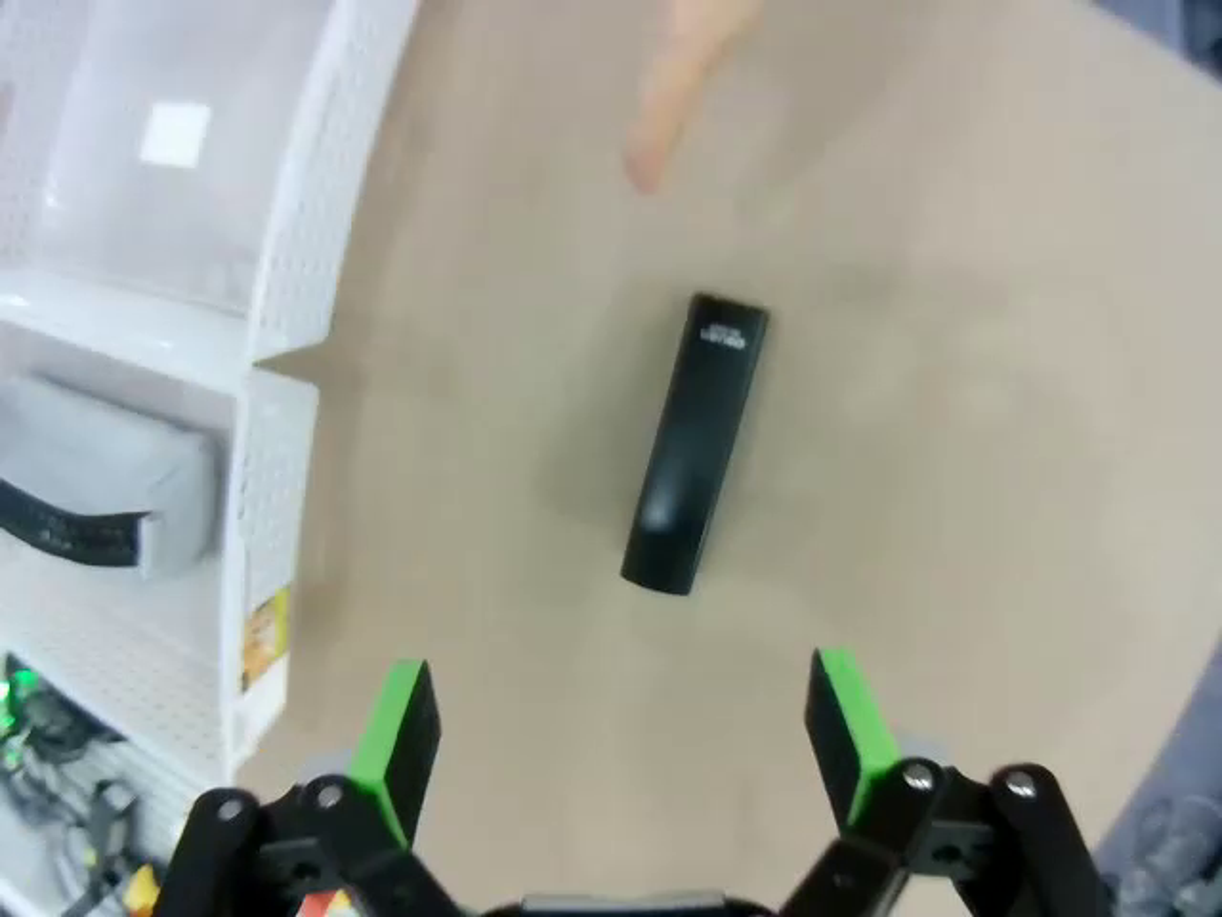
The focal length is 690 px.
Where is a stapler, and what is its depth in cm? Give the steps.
Position in the image: (692, 446)
Edge pixels: (656, 591), (732, 301)
Apparent size = √((732 − 656)² + (591 − 301)²) = 300 px
Actual size ≈ 10.9 cm
Distance = focal length × actual size / apparent size = 690 × 10.9 / 300 = 25.1 cm
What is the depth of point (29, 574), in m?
0.358
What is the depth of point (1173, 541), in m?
0.264
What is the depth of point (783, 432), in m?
0.284
